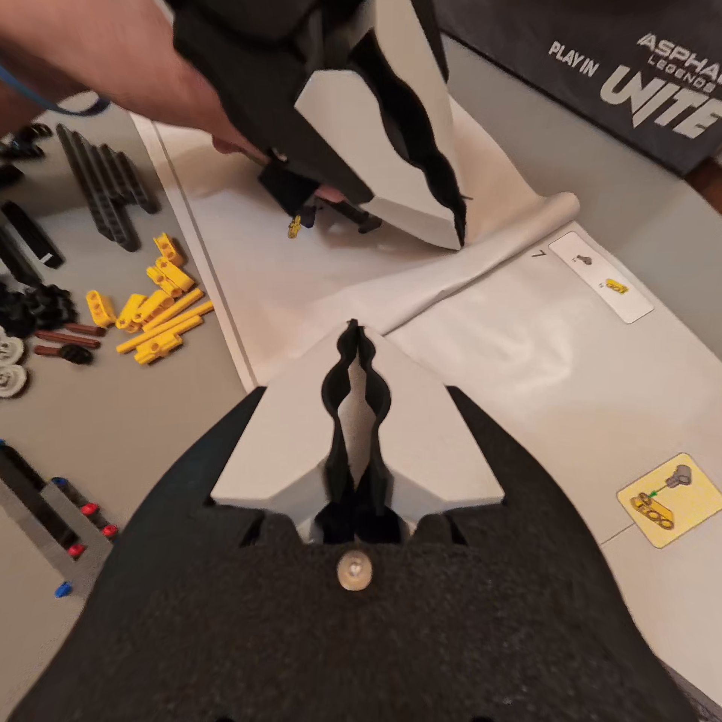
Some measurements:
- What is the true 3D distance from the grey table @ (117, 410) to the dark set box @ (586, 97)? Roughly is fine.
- 32 centimetres
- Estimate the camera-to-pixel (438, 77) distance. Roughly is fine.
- 12 centimetres
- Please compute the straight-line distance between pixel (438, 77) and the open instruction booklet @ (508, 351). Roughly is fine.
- 12 centimetres
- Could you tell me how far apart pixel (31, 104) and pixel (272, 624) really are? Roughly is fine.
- 24 centimetres
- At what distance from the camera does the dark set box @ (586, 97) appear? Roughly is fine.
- 17 centimetres
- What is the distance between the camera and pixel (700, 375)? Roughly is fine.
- 13 centimetres
